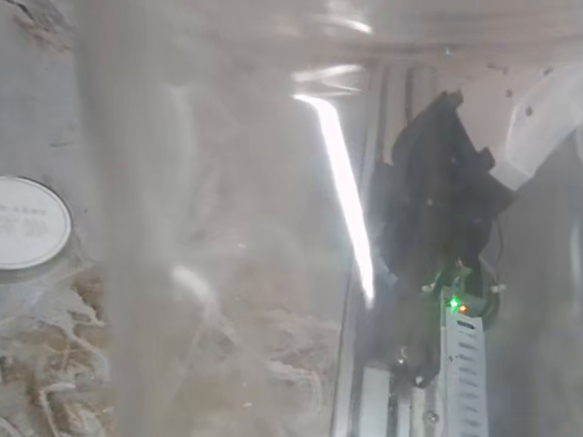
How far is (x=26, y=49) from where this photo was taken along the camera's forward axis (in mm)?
537

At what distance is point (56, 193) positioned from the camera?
0.47 metres

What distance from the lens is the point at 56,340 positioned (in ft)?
1.36

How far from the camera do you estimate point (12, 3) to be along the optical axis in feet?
1.84

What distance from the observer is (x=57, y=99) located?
0.52 m

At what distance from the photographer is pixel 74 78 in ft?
1.76
